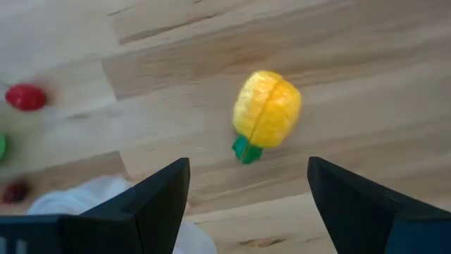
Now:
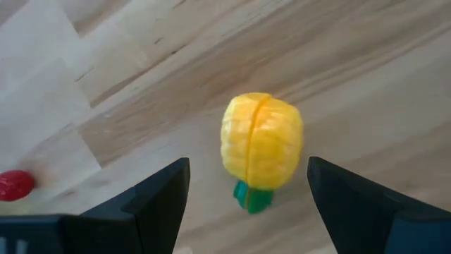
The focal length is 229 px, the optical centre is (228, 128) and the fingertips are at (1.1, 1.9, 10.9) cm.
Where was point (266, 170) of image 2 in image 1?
[267, 133]
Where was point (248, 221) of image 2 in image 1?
[236, 169]
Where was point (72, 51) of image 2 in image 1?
out of view
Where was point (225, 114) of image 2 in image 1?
[248, 83]
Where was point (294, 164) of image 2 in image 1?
[287, 132]
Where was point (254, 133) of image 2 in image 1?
[269, 105]
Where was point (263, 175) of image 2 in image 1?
[264, 136]
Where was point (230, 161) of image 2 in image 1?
[242, 120]
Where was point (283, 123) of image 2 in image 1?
[290, 102]
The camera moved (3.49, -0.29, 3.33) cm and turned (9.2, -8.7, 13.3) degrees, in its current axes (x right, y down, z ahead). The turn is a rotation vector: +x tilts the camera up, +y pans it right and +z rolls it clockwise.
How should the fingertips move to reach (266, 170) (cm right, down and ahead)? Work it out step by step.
Same point in image 1: (267, 133)
Lens distortion: small
With the camera's turn undone = (267, 133) rotated by (-9.2, 8.7, -13.3) degrees = (309, 157)
Parallax in x = 309 - 266 = 43 px
Pixels from centre = 309 - 228 = 81 px
Depth = (focal length * move right - pixels from centre * move ahead) / parallax = (229 * 3.49 - 81 * 3.33) / 43 = (799.21 - 269.73) / 43 = 529.48 / 43 = 12.3 cm
Right of the camera = (x - centre x) * depth / focal length = (266 - 228) * 12.3 / 229 = 2.0 cm
Down from the camera = (y - centre y) * depth / focal length = (170 - 128) * 12.3 / 229 = 2.3 cm
From the fingertips = (right, down, depth) - fingertips = (2.0, 2.3, 12.3) - (1.1, 1.9, 10.9) = (0.9, 0.4, 1.4) cm
Is that point where the fingertips would close? maybe
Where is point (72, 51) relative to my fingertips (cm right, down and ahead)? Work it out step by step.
Same point in image 1: out of view, so can't triangulate
Depth by eye ~ 16.9 cm
Right of the camera ~ -11.7 cm
Down from the camera ~ -5.7 cm
From the fingertips = (right, down, depth) - fingertips = (-11.7, -5.7, 16.9) - (1.1, 1.9, 10.9) = (-12.8, -7.6, 6.0) cm
Is that point where the fingertips would close? no
